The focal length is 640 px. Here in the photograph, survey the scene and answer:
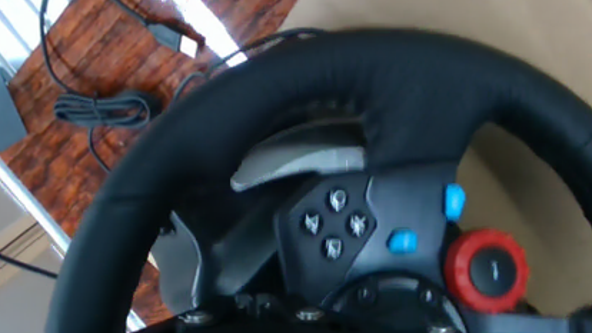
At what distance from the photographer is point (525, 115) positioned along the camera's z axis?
276 millimetres

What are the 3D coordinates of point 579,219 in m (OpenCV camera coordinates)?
(0.161, 0.030, 0.381)

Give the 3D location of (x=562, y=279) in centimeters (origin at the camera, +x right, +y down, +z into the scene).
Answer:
(16.1, 6.8, 40.6)

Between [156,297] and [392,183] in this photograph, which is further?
[156,297]

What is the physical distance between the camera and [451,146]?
270mm

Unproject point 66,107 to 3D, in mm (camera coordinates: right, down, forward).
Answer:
(-187, -48, 518)

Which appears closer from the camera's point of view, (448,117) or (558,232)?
(448,117)

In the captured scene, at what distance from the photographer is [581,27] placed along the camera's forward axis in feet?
1.056

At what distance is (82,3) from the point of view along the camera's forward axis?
1.558 ft

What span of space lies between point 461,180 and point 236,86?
0.197m

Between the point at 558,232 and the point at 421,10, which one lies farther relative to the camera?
the point at 558,232

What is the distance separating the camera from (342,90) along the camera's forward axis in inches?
10.32

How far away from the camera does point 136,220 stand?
0.813 ft

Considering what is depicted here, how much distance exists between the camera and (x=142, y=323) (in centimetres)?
67.7

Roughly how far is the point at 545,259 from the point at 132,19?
12.57 inches

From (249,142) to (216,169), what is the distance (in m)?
0.018

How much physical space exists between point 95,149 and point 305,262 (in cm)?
34.7

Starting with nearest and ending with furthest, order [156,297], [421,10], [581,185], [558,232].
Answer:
[581,185], [421,10], [558,232], [156,297]

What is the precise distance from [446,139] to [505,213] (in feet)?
0.496

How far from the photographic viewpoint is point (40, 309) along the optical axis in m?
2.057

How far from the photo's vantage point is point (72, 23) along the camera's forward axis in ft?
1.611

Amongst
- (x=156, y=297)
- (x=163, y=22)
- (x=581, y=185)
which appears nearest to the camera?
(x=581, y=185)

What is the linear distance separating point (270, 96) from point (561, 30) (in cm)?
16.2
